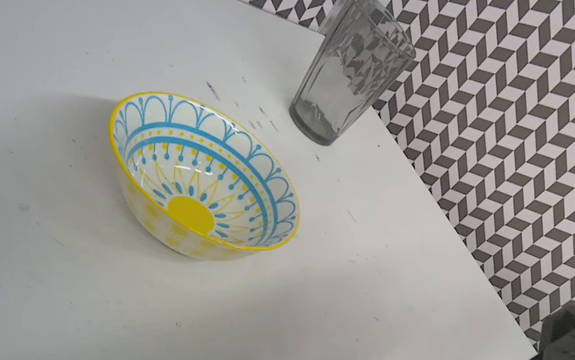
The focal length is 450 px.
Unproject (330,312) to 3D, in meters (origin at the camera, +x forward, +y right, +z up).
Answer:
(0.387, 0.037, -0.108)

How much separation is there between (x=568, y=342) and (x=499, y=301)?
524mm

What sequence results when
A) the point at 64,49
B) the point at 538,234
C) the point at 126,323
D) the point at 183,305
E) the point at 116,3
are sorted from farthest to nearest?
the point at 538,234
the point at 116,3
the point at 64,49
the point at 183,305
the point at 126,323

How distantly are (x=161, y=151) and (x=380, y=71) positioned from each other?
0.243m

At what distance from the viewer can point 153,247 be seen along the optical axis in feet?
1.104

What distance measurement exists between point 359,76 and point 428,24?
11.16 inches

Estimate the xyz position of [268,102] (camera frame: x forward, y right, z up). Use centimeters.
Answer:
(55.8, -1.3, 7.5)

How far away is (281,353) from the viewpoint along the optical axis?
32.9cm

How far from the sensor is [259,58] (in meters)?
0.610

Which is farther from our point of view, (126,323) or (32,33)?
(32,33)

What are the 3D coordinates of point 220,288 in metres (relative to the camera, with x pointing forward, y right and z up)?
(0.342, -0.046, -0.075)

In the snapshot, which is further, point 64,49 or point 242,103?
point 242,103

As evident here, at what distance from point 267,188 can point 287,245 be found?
0.202 feet

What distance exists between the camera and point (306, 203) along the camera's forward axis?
1.554ft

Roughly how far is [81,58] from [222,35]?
0.630ft

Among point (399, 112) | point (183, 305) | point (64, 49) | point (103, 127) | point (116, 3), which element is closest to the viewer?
point (183, 305)

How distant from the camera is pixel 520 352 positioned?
1.758 ft

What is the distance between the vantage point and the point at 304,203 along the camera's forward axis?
472 millimetres

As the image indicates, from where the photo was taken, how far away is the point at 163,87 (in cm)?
46.5

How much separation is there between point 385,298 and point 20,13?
13.83 inches

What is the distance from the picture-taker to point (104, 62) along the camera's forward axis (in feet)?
1.447

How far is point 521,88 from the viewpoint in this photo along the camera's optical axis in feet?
2.043

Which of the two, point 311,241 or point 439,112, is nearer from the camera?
point 311,241
